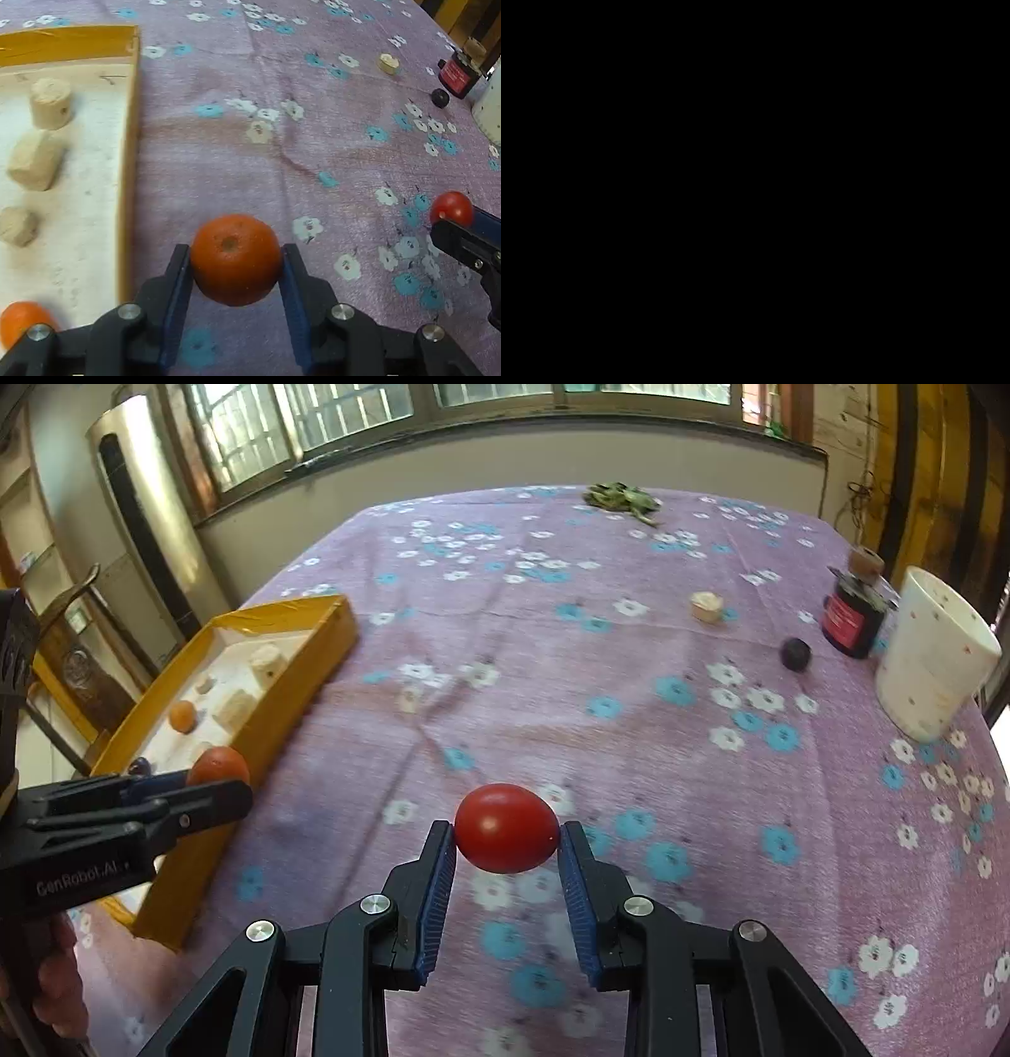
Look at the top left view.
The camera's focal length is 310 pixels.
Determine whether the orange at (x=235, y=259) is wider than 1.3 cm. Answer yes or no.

yes

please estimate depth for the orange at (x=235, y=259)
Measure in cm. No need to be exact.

That's 10 cm.

